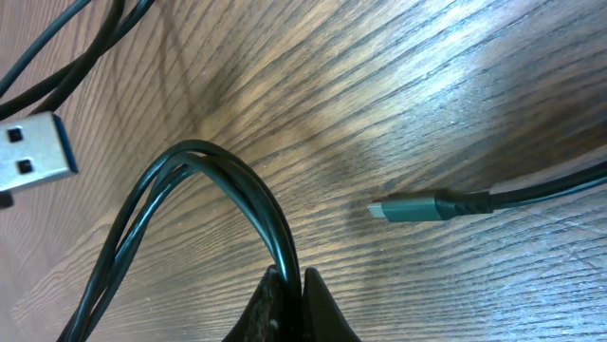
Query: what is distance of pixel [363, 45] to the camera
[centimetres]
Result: About 11.0 cm
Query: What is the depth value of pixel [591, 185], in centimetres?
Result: About 8.6 cm
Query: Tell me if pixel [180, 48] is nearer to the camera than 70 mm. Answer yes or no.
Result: No
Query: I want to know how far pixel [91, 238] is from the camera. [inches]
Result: About 11.9 in
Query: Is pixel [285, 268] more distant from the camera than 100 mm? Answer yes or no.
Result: No
